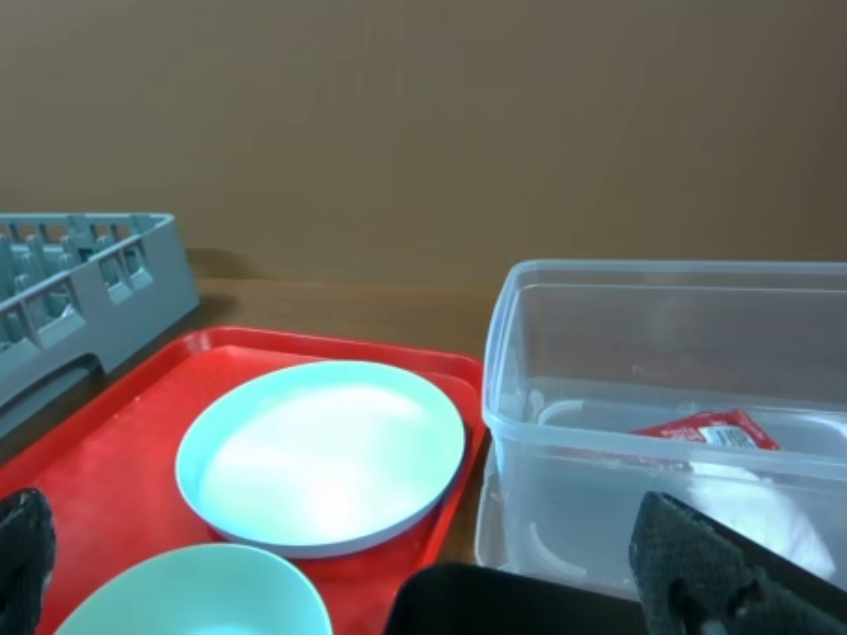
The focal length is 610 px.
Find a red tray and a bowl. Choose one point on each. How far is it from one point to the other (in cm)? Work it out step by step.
Red tray: pixel (97, 464), depth ≈ 42.1 cm
Bowl: pixel (209, 589), depth ≈ 27.7 cm
Difference across the image ≈ 11.1 cm
Depth difference = 42.1 − 27.7 = 14.4 cm
Total distance = √(difference across the image² + depth difference²) = √(11.1² + 14.4²) = 18.2 cm
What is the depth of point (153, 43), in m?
0.628
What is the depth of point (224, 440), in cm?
42.0
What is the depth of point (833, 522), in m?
0.216
